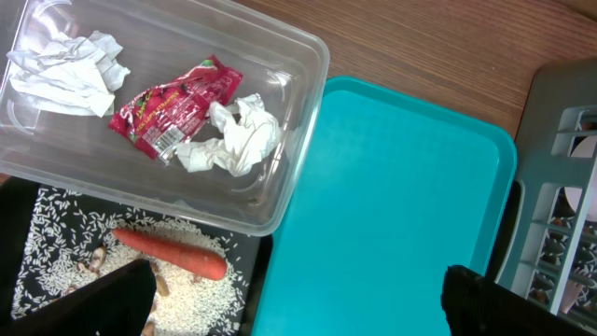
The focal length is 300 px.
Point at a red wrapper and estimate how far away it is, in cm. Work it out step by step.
Pixel: (162, 118)
Endpoints: (133, 145), (218, 61)
Size in pixels = sqrt((218 - 133)^2 + (145 - 61)^2) = 120 px
Real size: about 12.3 cm
Depth = focal length * real size / size in pixels = 300 * 12.3 / 120 = 30.8 cm
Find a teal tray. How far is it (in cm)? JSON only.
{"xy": [395, 210], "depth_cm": 40.1}
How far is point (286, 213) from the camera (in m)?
0.375
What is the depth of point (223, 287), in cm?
36.5
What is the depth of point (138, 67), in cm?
33.1
